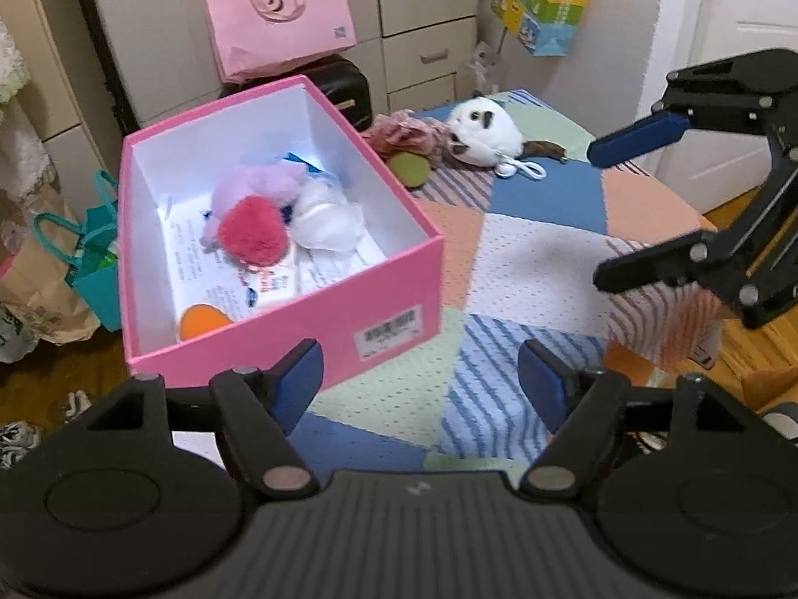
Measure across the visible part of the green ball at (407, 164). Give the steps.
Real size: about 4.2 cm
Edges: (397, 153), (425, 182)
Size in the image = sqrt((425 - 397)^2 + (182 - 153)^2) = 40 px
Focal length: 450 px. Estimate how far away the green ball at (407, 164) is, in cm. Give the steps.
Depth = focal length * real size / size in the image = 450 * 4.2 / 40 = 47.2 cm
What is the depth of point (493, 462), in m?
0.287
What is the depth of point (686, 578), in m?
0.034
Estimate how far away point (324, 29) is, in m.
0.932
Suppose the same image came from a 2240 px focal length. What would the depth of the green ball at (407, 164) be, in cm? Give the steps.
Depth = focal length * real size / size in the image = 2240 * 4.2 / 40 = 235.2 cm
